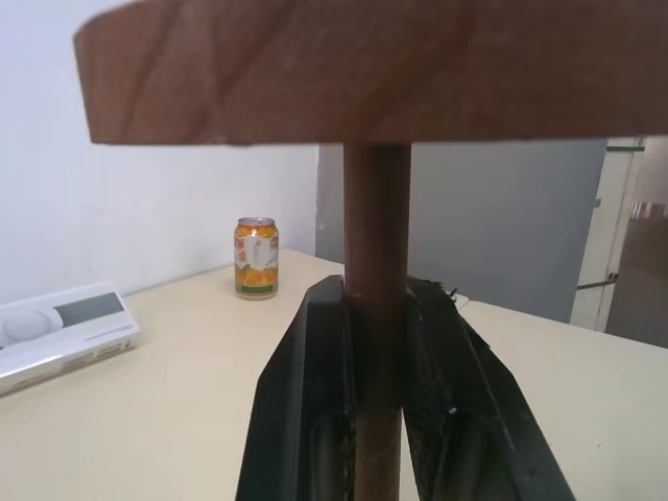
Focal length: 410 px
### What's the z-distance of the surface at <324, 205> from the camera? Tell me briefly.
About 895 millimetres.

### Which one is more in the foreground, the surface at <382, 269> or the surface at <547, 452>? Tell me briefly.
That's the surface at <547, 452>.

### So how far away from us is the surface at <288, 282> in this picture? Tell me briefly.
Close to 649 millimetres.

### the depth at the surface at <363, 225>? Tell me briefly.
It's roughly 75 millimetres from the lens.

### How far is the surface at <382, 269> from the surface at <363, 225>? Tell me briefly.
Roughly 9 millimetres.

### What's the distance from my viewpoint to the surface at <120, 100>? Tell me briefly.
Depth: 65 millimetres.

